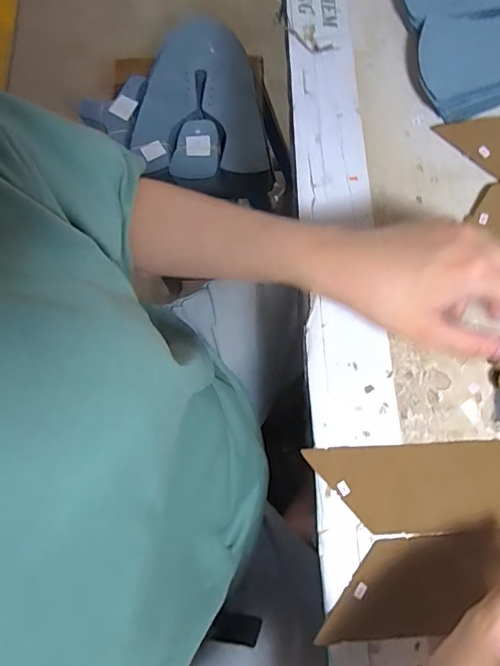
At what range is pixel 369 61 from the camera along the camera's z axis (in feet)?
1.204

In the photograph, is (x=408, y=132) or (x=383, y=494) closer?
(x=383, y=494)

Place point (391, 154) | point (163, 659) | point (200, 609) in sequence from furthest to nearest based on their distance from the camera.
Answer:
point (391, 154)
point (200, 609)
point (163, 659)

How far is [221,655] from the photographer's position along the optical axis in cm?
50.7

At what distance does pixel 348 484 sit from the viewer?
1.046 feet

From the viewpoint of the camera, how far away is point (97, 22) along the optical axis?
1.431 m

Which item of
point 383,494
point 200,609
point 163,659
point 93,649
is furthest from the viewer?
point 383,494

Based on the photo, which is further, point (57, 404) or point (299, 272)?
point (299, 272)

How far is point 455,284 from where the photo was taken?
0.230m

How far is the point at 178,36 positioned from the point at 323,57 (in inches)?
19.73

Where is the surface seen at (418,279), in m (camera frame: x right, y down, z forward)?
(0.091, -0.030, 0.236)

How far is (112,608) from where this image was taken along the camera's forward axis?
0.215 metres

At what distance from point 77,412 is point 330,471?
18.2cm

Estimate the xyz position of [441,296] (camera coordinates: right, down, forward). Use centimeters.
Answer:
(10.4, -2.1, 23.6)

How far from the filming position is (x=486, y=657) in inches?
8.83

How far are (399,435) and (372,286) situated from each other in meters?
0.125

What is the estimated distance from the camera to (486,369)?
1.048ft

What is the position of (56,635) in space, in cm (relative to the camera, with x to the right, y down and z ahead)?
(-6.6, 10.6, 19.6)

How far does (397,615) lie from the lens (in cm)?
30.5

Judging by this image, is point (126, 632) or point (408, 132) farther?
point (408, 132)

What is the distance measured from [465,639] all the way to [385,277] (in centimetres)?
18.0

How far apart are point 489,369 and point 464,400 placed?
1.16 inches

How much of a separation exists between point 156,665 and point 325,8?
470mm
